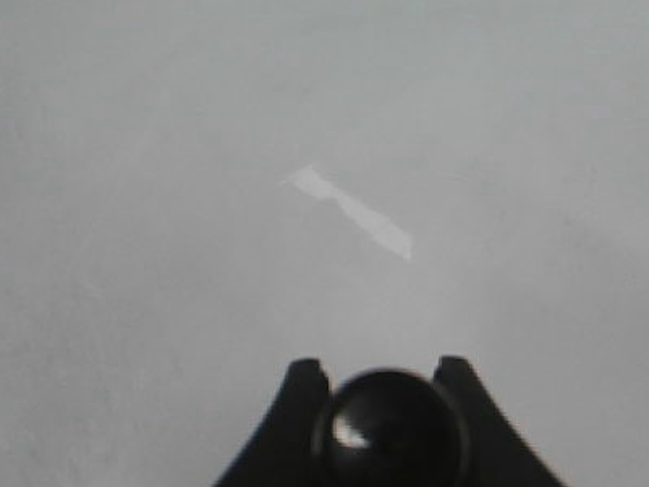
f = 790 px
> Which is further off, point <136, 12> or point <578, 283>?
point <136, 12>
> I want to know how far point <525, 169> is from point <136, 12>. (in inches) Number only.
6.3
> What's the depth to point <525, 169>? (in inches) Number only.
7.6
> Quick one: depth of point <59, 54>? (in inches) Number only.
12.0
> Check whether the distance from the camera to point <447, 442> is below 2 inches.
no
